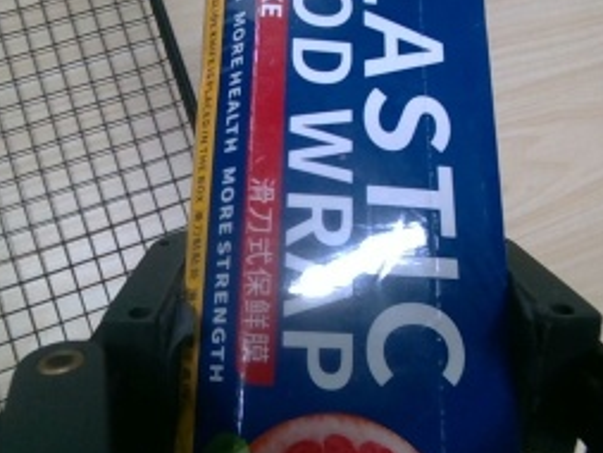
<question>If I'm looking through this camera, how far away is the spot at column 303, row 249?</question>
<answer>7.9 cm</answer>
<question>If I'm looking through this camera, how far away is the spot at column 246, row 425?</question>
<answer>7.1 cm</answer>
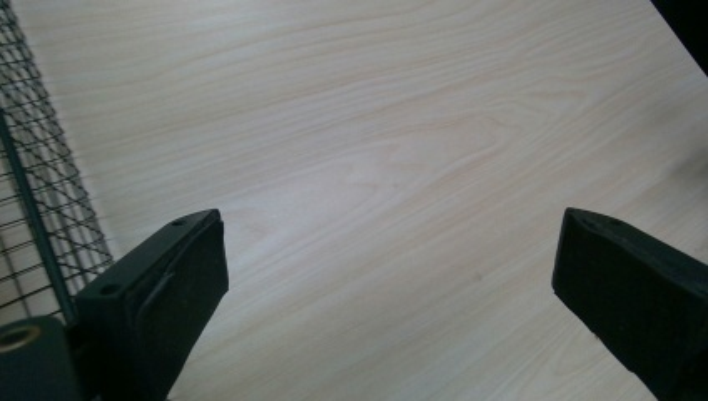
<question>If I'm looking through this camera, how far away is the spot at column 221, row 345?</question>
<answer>19.7 cm</answer>
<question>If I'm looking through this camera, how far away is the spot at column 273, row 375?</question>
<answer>20.0 cm</answer>
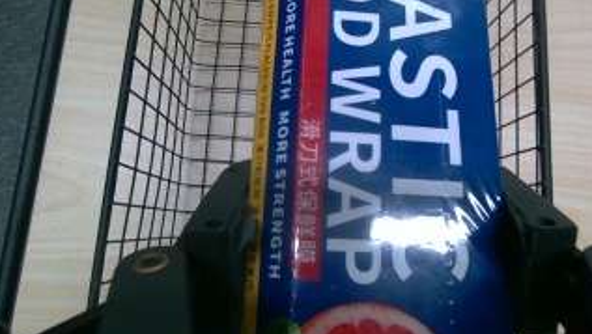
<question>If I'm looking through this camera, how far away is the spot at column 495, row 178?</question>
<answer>7.9 cm</answer>
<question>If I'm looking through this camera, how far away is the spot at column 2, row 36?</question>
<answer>92.7 cm</answer>
